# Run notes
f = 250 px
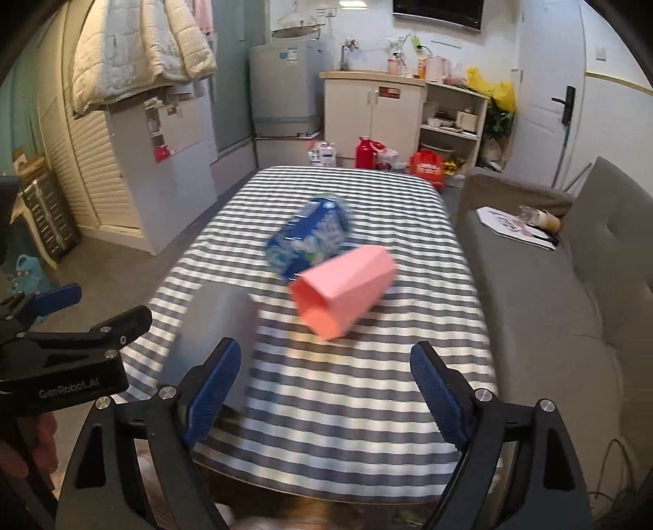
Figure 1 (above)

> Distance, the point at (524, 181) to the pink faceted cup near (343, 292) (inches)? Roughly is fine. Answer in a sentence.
I get 42 inches.
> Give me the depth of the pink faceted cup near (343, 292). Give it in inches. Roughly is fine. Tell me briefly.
8 inches.
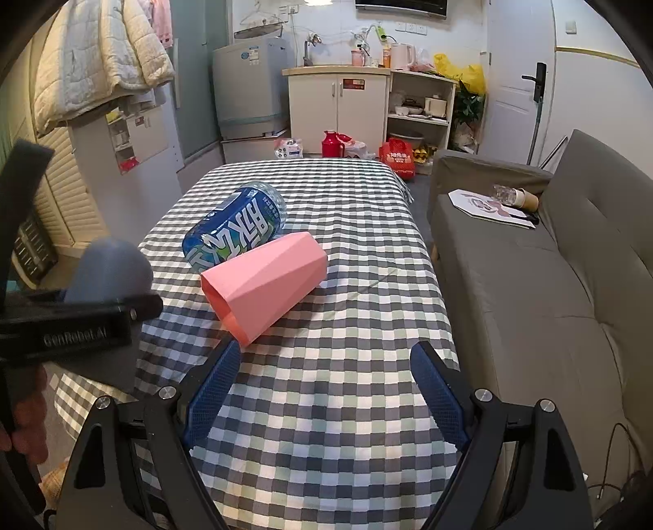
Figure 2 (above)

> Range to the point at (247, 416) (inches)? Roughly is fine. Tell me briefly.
Estimated at 6 inches.
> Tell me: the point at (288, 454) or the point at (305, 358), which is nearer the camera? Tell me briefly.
Should be the point at (288, 454).
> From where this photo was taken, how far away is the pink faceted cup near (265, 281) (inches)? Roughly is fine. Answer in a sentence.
I'd estimate 7 inches.
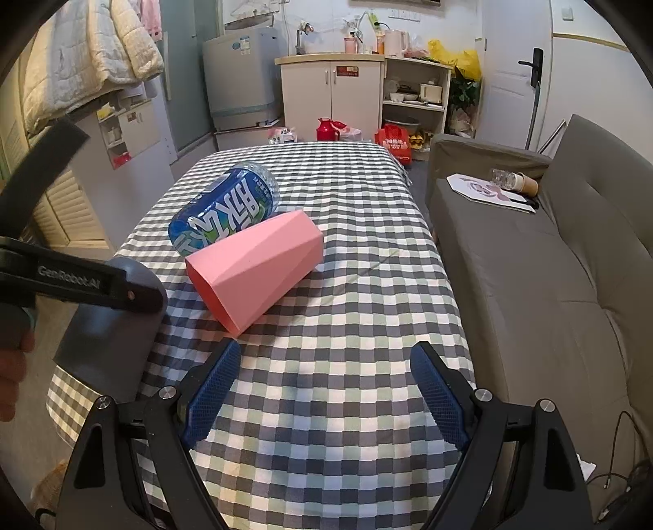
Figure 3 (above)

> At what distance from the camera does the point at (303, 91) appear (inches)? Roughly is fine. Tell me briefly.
56 inches.
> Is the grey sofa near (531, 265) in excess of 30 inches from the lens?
No
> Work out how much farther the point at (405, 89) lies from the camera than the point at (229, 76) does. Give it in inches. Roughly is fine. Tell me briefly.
Approximately 8 inches.
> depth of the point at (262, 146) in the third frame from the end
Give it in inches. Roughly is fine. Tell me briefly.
Maybe 72 inches.
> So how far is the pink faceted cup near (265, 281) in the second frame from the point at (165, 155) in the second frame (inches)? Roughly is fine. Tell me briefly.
About 60 inches.
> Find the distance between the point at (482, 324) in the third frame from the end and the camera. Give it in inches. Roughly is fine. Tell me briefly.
Estimated at 9 inches.
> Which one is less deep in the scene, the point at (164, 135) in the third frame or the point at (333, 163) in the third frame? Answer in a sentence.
The point at (333, 163) in the third frame is closer to the camera.
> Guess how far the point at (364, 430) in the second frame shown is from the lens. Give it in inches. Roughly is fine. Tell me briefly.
Estimated at 6 inches.
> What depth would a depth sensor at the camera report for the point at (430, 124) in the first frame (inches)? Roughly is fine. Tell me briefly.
61 inches.
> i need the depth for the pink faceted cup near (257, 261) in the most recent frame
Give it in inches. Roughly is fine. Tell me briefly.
Close to 6 inches.
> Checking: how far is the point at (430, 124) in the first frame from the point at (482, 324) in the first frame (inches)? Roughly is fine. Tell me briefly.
Estimated: 74 inches.
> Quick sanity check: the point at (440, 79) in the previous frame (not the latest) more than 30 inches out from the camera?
Yes
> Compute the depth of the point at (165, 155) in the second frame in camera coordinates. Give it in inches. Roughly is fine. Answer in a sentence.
That's 45 inches.
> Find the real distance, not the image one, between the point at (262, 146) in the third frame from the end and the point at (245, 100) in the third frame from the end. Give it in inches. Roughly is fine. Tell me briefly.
Looks like 17 inches.
